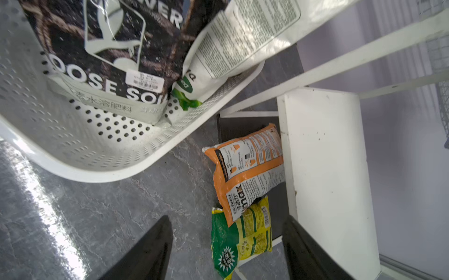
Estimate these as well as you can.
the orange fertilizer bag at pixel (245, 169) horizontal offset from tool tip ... Right 3.4 cm
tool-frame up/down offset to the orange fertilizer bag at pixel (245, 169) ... Down 9.1 cm
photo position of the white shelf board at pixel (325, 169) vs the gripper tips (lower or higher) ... Higher
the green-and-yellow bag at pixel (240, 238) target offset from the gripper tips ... Right 2.5 cm, then down 19.1 cm, then forward 11.2 cm
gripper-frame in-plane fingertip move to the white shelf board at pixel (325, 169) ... Right 13.2 cm, then down 4.3 cm
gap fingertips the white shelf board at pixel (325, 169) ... 17.5 cm
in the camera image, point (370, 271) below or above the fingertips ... Below
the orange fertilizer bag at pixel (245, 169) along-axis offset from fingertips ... 16.9 cm
